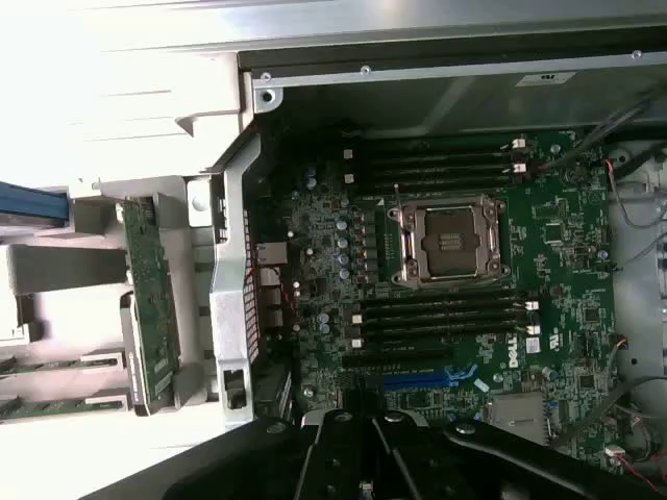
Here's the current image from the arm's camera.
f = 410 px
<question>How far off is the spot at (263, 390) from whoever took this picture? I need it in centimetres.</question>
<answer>26.0</answer>
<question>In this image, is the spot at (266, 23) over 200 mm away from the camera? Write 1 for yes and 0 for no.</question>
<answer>1</answer>
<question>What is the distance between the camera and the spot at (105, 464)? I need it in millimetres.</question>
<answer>368</answer>
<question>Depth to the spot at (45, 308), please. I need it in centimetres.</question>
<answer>36.0</answer>
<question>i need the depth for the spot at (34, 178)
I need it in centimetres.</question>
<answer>36.9</answer>
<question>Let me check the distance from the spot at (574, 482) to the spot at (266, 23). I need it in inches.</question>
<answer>15.7</answer>
